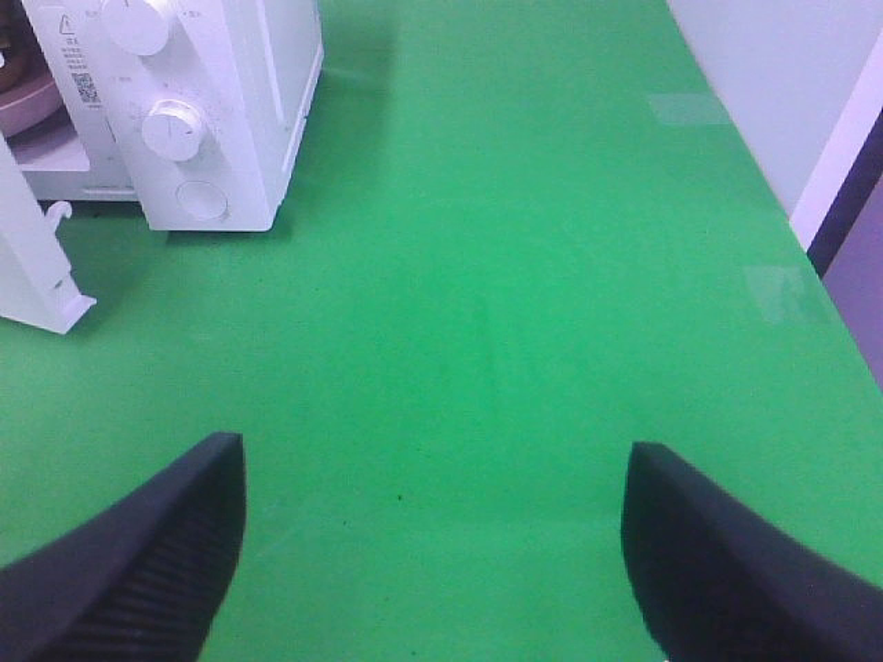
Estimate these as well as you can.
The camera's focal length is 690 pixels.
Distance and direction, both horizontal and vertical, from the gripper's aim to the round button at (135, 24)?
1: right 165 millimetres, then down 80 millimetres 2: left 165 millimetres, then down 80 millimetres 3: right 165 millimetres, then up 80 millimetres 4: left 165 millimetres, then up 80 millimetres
4: left 165 millimetres, then up 80 millimetres
